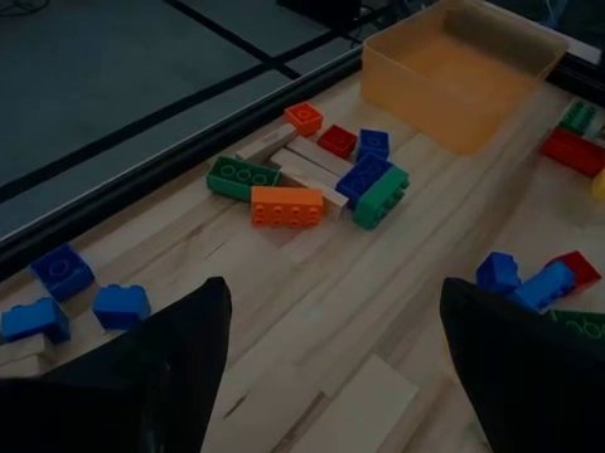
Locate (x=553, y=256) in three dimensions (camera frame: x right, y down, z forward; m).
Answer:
(0.250, 0.029, 0.400)

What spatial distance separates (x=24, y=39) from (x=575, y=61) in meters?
2.379

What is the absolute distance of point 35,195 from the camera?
4.709ft

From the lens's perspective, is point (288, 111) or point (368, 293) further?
point (288, 111)

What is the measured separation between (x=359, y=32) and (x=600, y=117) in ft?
6.915

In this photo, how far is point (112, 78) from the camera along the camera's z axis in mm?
1902

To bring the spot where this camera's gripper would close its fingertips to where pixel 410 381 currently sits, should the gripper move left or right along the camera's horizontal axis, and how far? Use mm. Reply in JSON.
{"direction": "right", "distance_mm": 71}

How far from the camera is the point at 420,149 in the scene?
18.87 inches

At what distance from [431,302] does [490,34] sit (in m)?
0.482

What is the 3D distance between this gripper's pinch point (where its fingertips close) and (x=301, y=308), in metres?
0.232

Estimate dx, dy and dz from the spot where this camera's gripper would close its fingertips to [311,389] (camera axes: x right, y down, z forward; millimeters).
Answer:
(-4, 99, 187)

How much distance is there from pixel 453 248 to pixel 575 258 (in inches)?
4.24

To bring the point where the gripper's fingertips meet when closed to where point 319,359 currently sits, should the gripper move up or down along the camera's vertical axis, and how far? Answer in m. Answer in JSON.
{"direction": "down", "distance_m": 0.082}

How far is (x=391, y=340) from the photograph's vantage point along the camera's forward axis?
0.326 meters

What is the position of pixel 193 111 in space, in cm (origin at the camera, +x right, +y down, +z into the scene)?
(-48.2, -50.9, 180.8)

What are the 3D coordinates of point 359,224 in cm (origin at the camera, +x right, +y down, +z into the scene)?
(5.5, -0.2, 39.5)

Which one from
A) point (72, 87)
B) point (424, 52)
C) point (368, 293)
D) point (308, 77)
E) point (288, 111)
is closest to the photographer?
point (368, 293)

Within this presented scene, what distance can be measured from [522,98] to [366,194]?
345 millimetres

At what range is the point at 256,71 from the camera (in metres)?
2.053

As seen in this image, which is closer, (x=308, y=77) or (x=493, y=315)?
(x=493, y=315)

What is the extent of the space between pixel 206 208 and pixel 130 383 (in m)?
0.344

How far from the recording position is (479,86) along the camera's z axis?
1.910ft

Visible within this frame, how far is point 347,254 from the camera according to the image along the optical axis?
0.374 meters

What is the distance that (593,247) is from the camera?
41.3 centimetres

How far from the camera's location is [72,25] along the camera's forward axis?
2.148m

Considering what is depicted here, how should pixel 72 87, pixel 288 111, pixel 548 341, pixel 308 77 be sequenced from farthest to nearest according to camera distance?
1. pixel 72 87
2. pixel 308 77
3. pixel 288 111
4. pixel 548 341

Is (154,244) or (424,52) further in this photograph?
(424,52)
